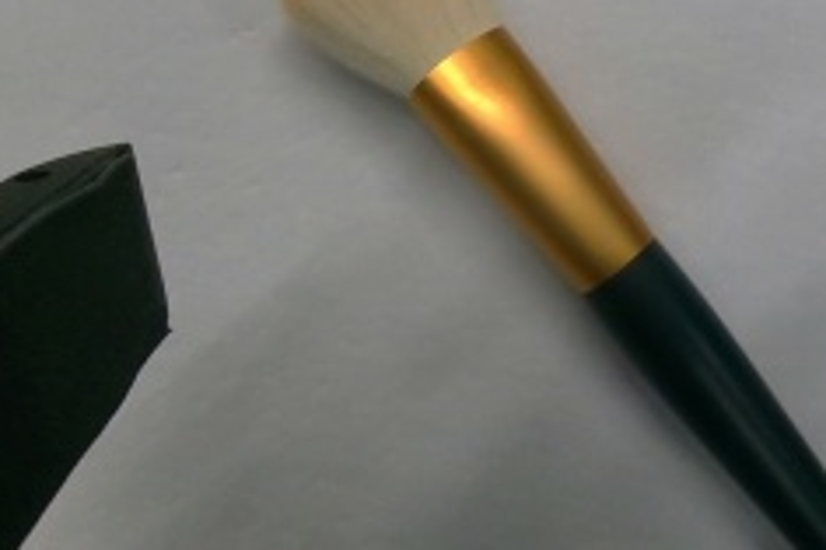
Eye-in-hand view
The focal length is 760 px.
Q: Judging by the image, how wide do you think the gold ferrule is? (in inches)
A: 0.7 inches.
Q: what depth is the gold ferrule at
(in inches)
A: 5.2 inches.
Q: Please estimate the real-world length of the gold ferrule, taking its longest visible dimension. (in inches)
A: 1.8 inches.
